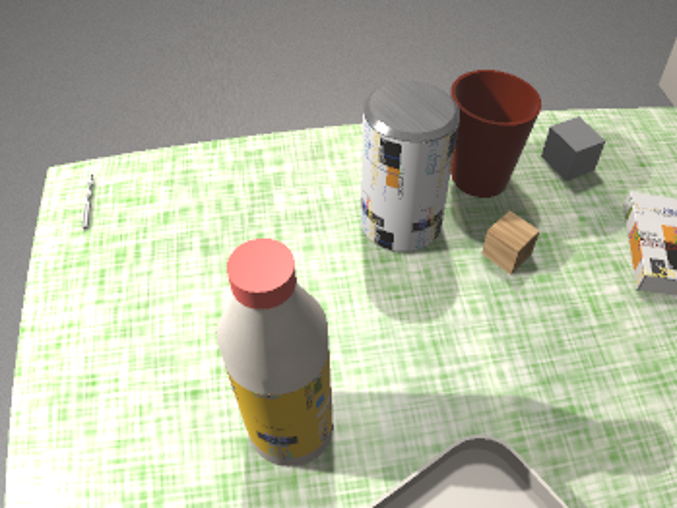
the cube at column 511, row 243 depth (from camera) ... 47.8 cm
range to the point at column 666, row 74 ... 171.6 cm
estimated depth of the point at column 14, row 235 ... 141.3 cm
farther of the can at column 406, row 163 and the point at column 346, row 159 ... The point at column 346, row 159
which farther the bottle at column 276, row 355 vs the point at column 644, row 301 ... The point at column 644, row 301
